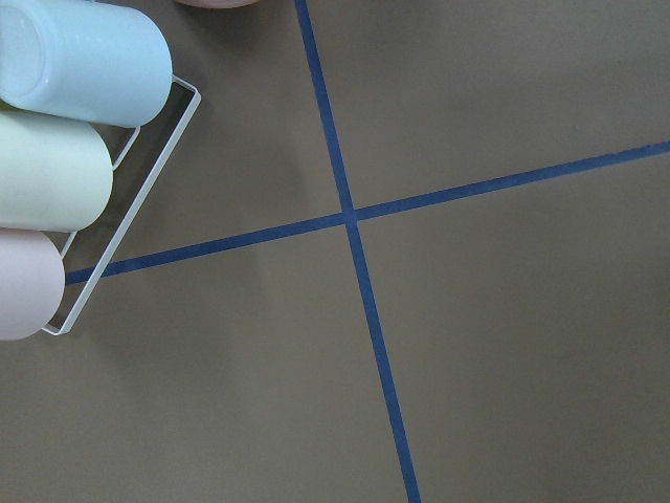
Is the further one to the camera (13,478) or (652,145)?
(652,145)

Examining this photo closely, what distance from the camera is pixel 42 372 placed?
39.4cm

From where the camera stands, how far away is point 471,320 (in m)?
0.406

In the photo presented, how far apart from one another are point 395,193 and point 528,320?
0.153m

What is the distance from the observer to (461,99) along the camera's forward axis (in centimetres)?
41.5

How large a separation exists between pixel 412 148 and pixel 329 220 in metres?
0.094

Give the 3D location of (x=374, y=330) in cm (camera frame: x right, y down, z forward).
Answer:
(3.2, 6.3, 40.3)

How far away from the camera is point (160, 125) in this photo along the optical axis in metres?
0.404

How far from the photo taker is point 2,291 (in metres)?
0.272

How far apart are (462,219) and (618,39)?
21.1cm

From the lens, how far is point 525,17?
0.420 m

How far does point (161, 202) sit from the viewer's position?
404 mm

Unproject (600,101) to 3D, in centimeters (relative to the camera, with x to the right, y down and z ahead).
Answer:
(22.8, -13.2, 41.8)

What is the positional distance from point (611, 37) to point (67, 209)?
451 millimetres

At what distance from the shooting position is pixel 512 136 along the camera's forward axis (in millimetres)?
414
